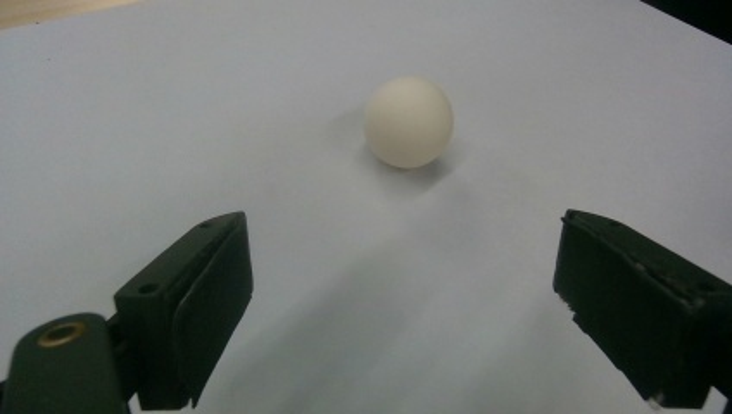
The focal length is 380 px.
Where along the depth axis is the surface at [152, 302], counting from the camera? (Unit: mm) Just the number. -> 60
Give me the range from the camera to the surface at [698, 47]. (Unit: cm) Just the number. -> 28.1
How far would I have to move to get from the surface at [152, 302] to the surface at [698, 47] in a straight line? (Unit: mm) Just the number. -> 386
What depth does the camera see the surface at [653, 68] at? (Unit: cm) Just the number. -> 25.8
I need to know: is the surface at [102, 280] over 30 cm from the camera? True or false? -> false
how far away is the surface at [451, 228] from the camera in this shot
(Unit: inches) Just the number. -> 6.4
